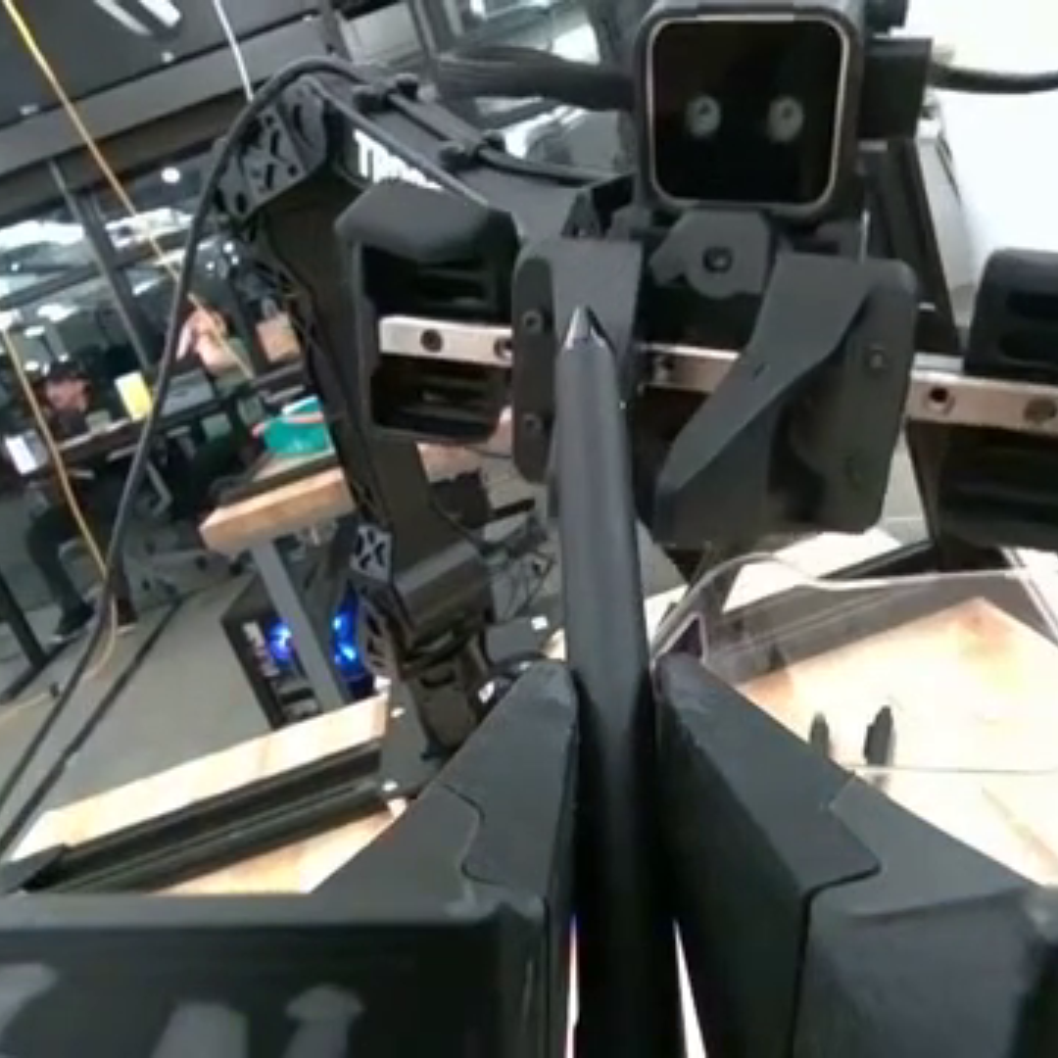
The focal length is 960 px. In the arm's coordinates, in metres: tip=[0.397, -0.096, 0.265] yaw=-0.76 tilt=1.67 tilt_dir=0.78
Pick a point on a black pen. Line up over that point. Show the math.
Black pen: at (583, 504)
Spot straight below the gripper: (608, 704)
Error right in the image ~ 0.003 m
Error up in the image ~ 0.015 m
Image right, in the arm's axes = (cos(yaw), sin(yaw)) = (cos(-0.76), sin(-0.76)) = (0.725, -0.689)
Image up, in the arm's axes = (-sin(yaw), cos(yaw)) = (0.689, 0.725)
Move = error right * image right + error up * image up = 0.003 * (0.725, -0.689) + 0.015 * (0.689, 0.725) = (0.013, 0.009) m
Target = tip + move = (0.397, -0.096) + (0.013, 0.009) = (0.410, -0.087) m
Length of the move = sqrt(0.013**2 + 0.009**2) = 0.016 m
Lined up before the move (within 0.02 m)? 0.016 < 0.02, so yes
